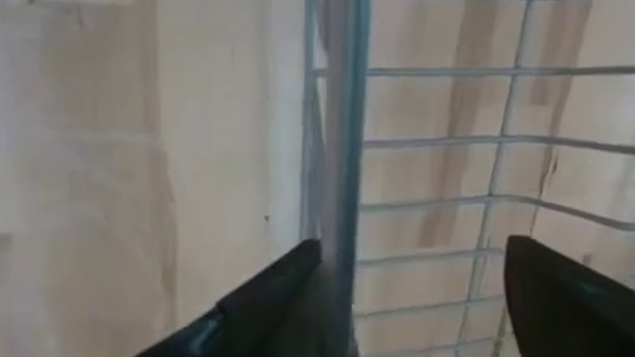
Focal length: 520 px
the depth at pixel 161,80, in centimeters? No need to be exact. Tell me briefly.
The camera sees pixel 161,80 at a depth of 19 cm.
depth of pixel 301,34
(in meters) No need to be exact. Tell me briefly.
Pixel 301,34 lies at roughly 0.19 m from the camera.
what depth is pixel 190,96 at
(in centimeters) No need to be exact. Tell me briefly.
The range from the camera to pixel 190,96 is 19 cm.
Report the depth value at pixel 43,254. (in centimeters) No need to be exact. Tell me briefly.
The range from the camera to pixel 43,254 is 21 cm.
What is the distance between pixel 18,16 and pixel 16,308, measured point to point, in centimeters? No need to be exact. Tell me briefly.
Pixel 16,308 lies at a distance from pixel 18,16 of about 12 cm.
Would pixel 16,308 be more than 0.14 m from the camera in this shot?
Yes
